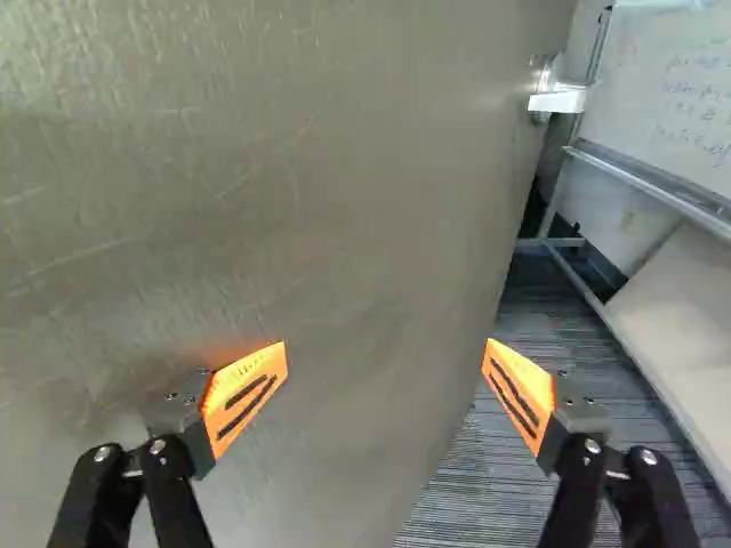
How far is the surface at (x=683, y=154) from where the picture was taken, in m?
0.831 meters.

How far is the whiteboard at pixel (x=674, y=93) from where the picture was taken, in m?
0.850 meters.

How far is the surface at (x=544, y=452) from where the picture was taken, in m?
0.117 meters.

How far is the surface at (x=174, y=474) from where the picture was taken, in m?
0.092 meters.

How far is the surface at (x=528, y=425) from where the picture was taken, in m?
0.129 meters.

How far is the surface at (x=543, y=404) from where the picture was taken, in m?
0.117 meters.

